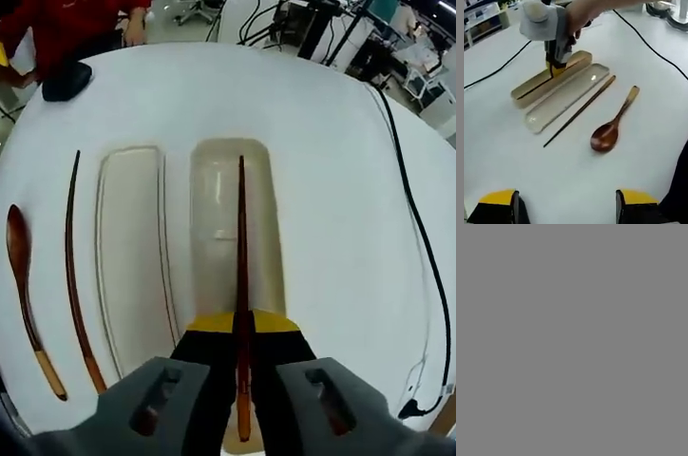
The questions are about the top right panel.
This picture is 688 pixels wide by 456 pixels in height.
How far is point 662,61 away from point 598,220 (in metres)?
0.45

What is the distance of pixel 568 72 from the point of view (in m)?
0.38

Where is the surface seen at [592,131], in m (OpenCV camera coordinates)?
(0.030, 0.035, 0.271)

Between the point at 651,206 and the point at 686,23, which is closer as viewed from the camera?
the point at 651,206

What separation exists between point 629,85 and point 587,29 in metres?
0.42

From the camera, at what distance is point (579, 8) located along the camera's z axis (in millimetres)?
232

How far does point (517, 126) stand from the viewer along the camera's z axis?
0.981ft

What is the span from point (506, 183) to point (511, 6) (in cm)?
314.9

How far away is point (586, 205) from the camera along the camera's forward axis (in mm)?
189

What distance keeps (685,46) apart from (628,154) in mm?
569

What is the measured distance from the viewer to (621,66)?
1.294 feet

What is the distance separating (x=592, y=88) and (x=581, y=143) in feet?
0.47

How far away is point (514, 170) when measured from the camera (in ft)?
0.78

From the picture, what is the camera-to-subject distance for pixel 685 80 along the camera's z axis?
1.104ft

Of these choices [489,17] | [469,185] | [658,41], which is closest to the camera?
[469,185]

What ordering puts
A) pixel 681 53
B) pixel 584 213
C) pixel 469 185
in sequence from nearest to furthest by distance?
pixel 584 213 → pixel 469 185 → pixel 681 53

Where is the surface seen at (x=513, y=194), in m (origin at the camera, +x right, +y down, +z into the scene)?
(-0.043, 0.057, 0.088)

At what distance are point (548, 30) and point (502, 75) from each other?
286 mm

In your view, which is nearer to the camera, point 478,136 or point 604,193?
point 604,193

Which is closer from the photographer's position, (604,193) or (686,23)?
(604,193)

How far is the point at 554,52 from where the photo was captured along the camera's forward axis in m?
0.33

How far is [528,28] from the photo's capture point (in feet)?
0.74

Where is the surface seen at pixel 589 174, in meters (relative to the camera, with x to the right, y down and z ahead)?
(0.021, 0.095, 0.220)
